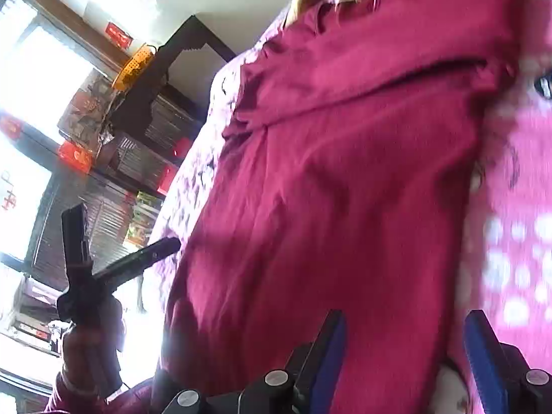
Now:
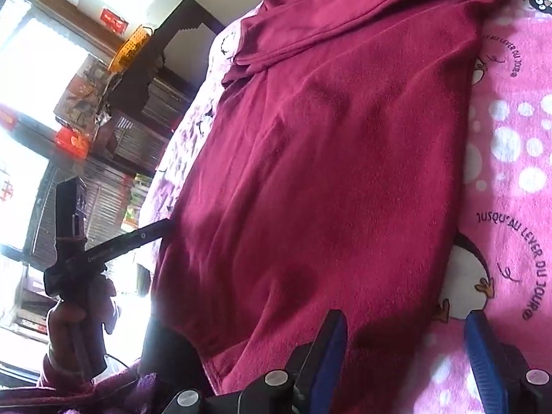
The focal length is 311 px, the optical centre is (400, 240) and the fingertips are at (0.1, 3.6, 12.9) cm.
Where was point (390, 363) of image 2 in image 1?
out of view
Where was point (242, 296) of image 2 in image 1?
[253, 372]
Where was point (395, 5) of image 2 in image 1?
[395, 82]
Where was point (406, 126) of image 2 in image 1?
[402, 240]
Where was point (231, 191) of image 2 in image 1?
[236, 264]
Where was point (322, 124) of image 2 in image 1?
[322, 215]
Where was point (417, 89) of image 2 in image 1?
[414, 201]
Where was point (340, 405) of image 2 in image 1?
out of view
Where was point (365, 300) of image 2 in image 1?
[365, 407]
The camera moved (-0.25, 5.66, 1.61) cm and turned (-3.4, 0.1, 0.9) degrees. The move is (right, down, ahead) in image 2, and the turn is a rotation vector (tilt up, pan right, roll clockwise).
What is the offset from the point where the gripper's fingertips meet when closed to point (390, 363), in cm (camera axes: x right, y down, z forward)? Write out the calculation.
In image 1: out of view, so can't triangulate
Depth by eye ≈ 13.1 cm
Right of the camera ≈ -0.5 cm
Down from the camera ≈ 5.5 cm
From the fingertips = (right, down, depth) − fingertips = (-0.5, 5.5, 13.1) − (0.1, 3.6, 12.9) = (-0.6, 1.9, 0.2) cm
Is that point where the fingertips would close? no
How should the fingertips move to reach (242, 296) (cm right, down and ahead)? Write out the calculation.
In image 1: (253, 372)
Lens distortion: too large to triangulate
Depth by eye ≈ 20.7 cm
Right of the camera ≈ -11.7 cm
Down from the camera ≈ 4.1 cm
From the fingertips = (right, down, depth) − fingertips = (-11.7, 4.1, 20.7) − (0.1, 3.6, 12.9) = (-11.8, 0.5, 7.8) cm
Is that point where the fingertips would close? no
